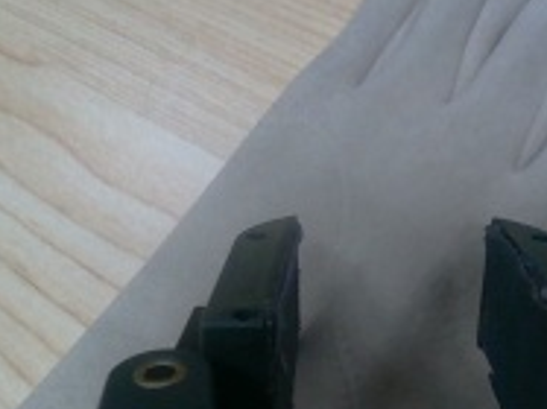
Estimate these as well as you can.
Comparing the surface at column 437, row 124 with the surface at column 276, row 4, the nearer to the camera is the surface at column 437, row 124.
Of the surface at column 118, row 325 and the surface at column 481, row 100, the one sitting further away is the surface at column 481, row 100.
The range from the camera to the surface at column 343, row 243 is 12 centimeters.
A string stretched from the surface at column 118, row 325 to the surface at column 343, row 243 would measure 4 centimeters.
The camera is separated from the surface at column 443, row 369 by 10 centimeters.
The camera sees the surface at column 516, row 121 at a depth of 13 centimeters.
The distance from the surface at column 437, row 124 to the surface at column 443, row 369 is 6 centimeters.
